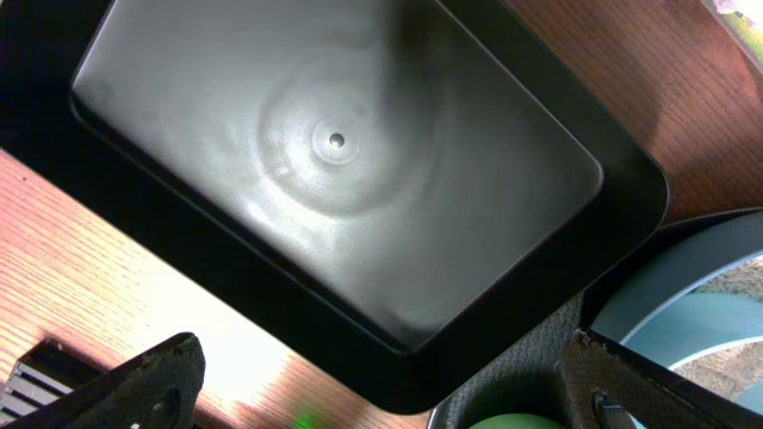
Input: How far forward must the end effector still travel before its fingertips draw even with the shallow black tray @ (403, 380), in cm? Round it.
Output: 10 cm
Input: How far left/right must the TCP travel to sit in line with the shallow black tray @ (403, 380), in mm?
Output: 12 mm right
